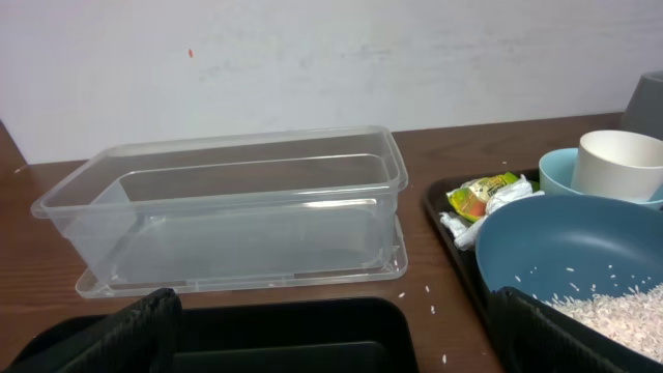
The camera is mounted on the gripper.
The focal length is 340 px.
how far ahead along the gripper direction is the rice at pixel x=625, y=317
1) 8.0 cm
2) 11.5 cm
2)
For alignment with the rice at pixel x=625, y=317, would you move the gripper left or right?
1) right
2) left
1)
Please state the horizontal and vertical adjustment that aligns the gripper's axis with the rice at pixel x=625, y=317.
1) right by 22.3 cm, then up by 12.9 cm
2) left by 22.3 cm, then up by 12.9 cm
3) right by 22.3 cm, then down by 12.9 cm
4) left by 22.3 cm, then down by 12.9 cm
3)
